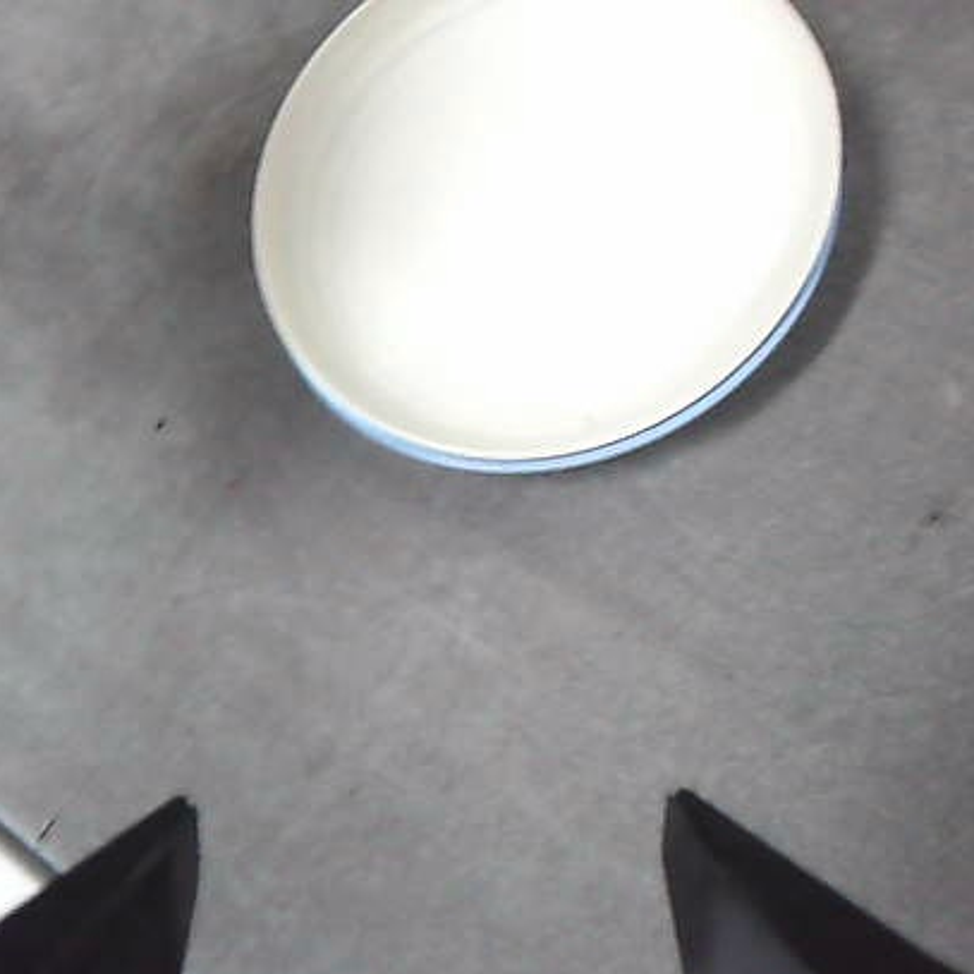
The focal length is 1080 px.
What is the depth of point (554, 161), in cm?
39.8
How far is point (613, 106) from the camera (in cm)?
39.7
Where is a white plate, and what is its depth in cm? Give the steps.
Location: (542, 216)
Endpoints: (254, 235), (831, 235)
Apparent span = 831 - 254 = 577 px
Real span ~ 19.8 cm
Distance from the camera = focal length * real span / apparent span = 1080 * 19.8 / 577 = 37.1 cm
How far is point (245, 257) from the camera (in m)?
0.436
